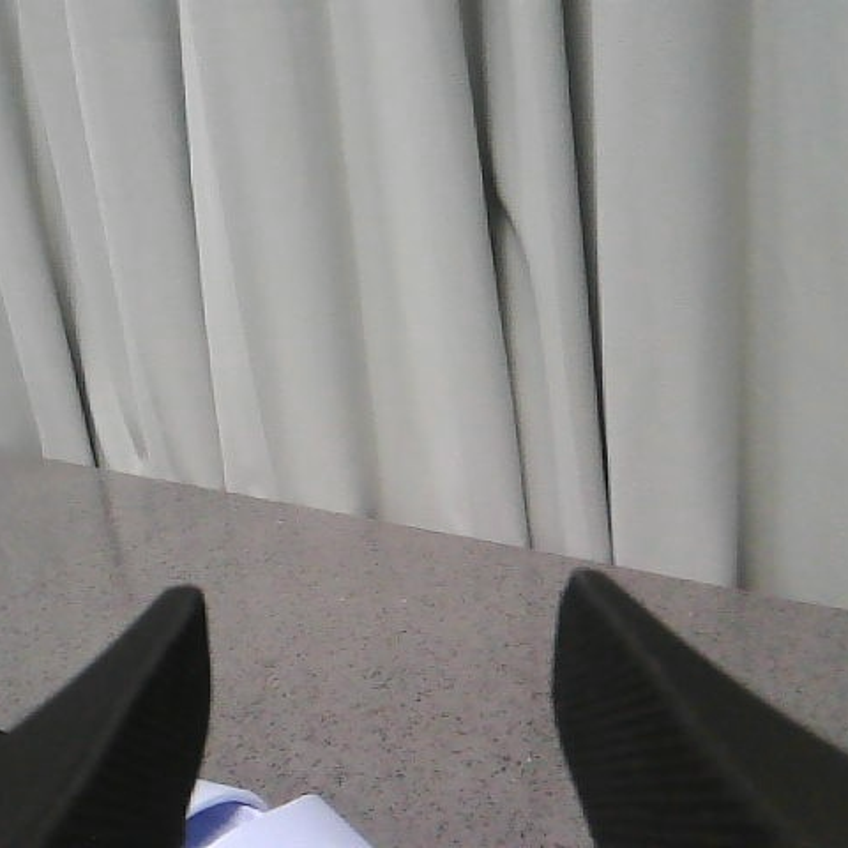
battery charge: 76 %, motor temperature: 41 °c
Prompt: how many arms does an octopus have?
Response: eight arms

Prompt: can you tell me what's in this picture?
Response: two dark gripper fingers are over a speckled grey-brown surface, with a white object at the bottom edge and long pale curtains behind.

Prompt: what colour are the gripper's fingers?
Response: they're black.

Prompt: Along the direction of approach, how far does the point near (283, 820) lie ahead of the tips? Measure in mm.
Response: 113 mm

Prompt: how much to nudge the hand left or right for the point near (283, 820)
Measure in mm.
Response: left: 31 mm

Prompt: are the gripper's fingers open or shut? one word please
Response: open

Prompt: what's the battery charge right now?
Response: 76 %

